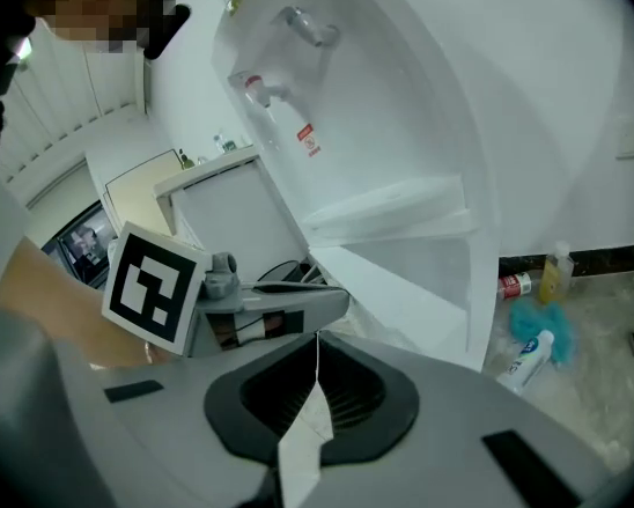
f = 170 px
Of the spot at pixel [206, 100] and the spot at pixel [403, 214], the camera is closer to the spot at pixel [403, 214].
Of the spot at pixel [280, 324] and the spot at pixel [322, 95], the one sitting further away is the spot at pixel [322, 95].
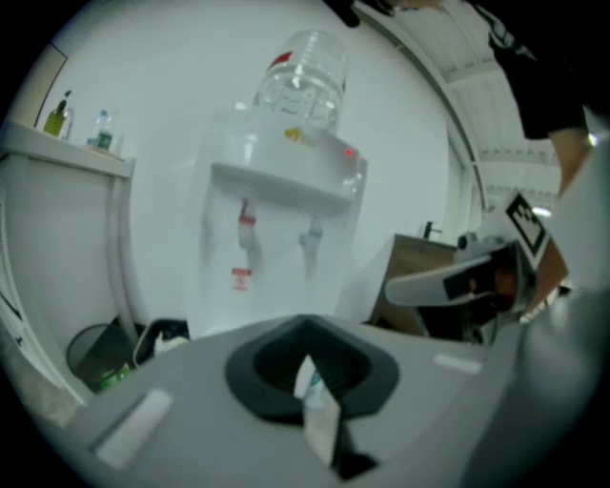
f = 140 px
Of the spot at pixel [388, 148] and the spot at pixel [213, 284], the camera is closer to the spot at pixel [213, 284].
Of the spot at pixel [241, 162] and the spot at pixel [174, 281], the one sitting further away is the spot at pixel [174, 281].
